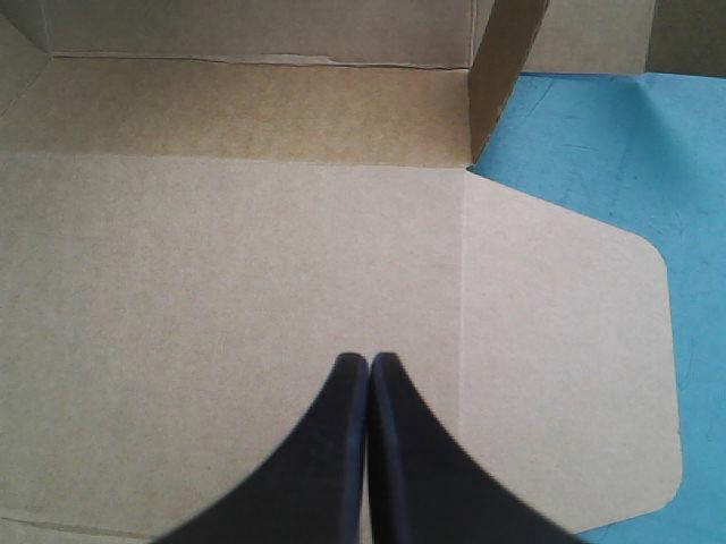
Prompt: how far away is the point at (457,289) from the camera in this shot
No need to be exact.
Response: 11 inches

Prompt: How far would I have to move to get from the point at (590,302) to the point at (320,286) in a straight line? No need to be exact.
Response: 5 inches

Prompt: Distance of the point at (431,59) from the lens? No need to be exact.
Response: 13 inches

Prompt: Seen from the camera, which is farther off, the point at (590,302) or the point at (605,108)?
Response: the point at (605,108)

